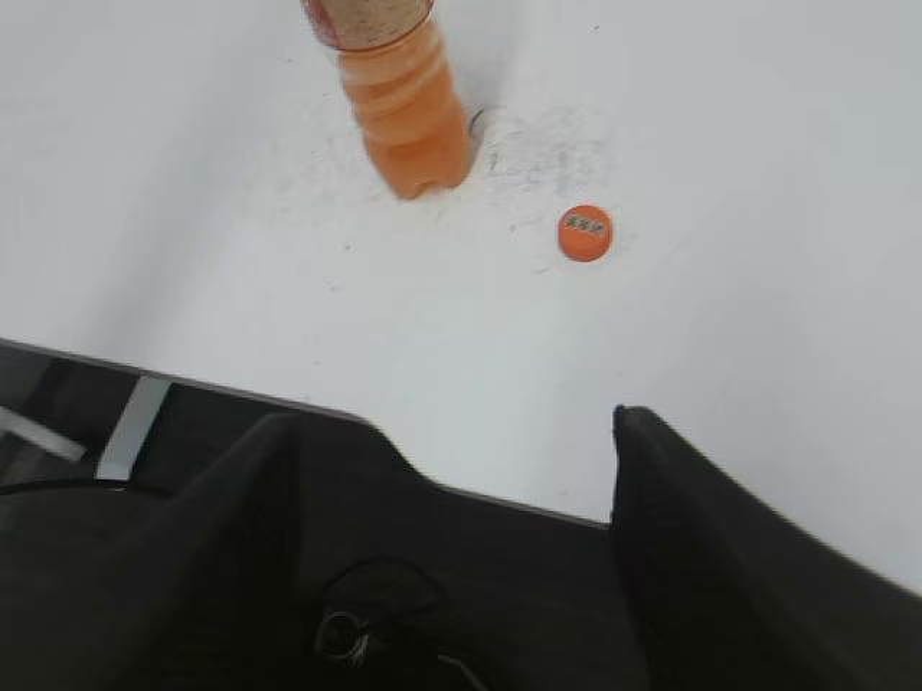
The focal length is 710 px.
Q: Scanning the photo from top to bottom, which of the orange cap seen at x=587, y=229 or the bottle seen at x=389, y=43 would you reach first?
A: the bottle
Q: Which side of the orange cap seen at x=587, y=229 needs a block so the bottle seen at x=389, y=43 can't slide sideways into it, right or left, from the camera's view?
A: left
Q: Setting something down next to the orange cap seen at x=587, y=229 but not between the bottle seen at x=389, y=43 and the orange cap seen at x=587, y=229, which side of the orange cap seen at x=587, y=229 should it go, left or right?
A: right
